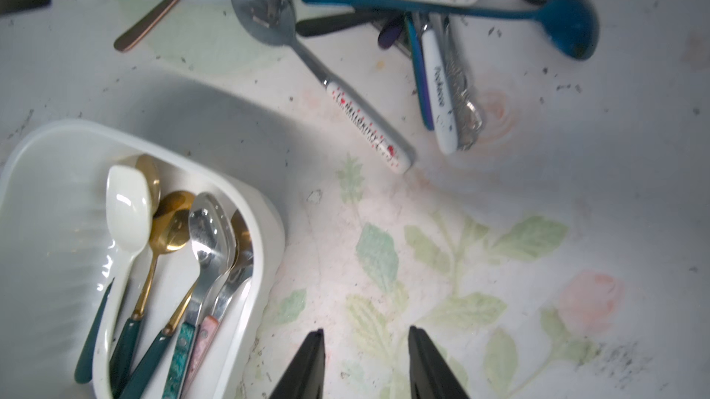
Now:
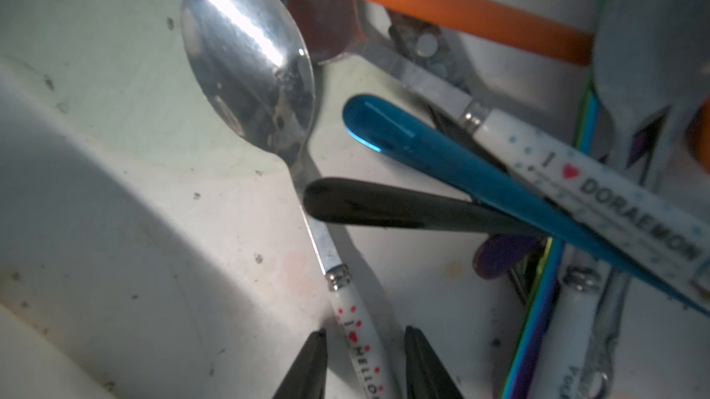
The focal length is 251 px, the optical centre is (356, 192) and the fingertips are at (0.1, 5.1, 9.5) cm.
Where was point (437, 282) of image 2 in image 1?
[376, 74]
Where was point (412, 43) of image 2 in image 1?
out of view
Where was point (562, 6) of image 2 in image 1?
out of view
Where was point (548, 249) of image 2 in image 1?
[407, 24]
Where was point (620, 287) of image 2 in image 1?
[440, 21]
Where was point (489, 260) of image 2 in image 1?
[383, 39]
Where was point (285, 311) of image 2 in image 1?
[310, 118]
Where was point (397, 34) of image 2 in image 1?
out of view
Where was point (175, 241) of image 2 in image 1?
[252, 106]
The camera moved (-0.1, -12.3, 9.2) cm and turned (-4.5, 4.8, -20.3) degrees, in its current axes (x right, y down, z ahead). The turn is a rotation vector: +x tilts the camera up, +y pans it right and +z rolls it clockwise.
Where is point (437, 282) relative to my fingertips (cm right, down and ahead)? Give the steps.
Match in image 1: (376, 74)
Lens distortion: small, but non-square pixels can throw off triangulation
Depth by eye ≈ 9.5 cm
Right of the camera ≈ 3.1 cm
Down from the camera ≈ 3.2 cm
From the fingertips = (right, down, depth) - fingertips = (3.1, 3.2, 9.5) - (0.1, 5.1, 9.5) = (3.0, -1.9, 0.0) cm
If I closed now, would that point be between the fingertips? maybe
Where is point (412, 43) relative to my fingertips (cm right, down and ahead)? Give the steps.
Match in image 1: out of view, so can't triangulate
Depth by eye ≈ 7.6 cm
Right of the camera ≈ 1.7 cm
Down from the camera ≈ -4.2 cm
From the fingertips = (right, down, depth) - fingertips = (1.7, -4.2, 7.6) - (0.1, 5.1, 9.5) = (1.6, -9.3, -1.9) cm
If I closed now, would that point be between the fingertips? no
